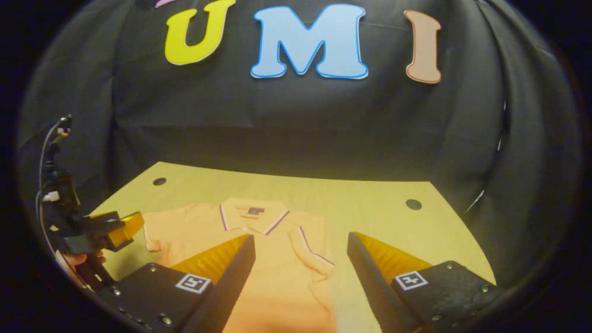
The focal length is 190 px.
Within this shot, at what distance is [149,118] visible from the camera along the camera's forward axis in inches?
23.27

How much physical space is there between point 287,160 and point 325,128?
0.17 m

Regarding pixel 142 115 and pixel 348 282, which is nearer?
pixel 348 282

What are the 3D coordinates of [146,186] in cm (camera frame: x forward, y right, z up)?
(50.5, -52.3, -9.1)

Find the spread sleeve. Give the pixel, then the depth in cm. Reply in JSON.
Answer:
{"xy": [171, 230], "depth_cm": 35.7}

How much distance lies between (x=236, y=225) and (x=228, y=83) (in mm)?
471

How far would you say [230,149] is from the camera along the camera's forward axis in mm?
625

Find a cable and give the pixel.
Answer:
(42, 166)

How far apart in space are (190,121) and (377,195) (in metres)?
0.69

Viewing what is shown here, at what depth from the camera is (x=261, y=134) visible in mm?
587

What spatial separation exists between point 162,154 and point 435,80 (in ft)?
3.56

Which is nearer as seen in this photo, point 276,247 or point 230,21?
point 276,247

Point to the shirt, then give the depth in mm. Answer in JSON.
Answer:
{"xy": [275, 286], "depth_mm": 271}

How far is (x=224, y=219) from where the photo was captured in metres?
0.42

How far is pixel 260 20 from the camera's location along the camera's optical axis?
405 millimetres

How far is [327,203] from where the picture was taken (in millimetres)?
498

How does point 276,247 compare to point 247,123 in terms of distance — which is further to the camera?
point 247,123

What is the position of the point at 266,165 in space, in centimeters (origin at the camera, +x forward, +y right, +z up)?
(63.7, -9.9, 0.5)

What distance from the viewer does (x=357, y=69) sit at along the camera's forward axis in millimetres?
453

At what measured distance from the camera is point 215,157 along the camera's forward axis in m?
0.65

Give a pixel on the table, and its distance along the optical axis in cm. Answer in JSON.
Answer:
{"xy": [382, 215], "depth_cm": 44.1}
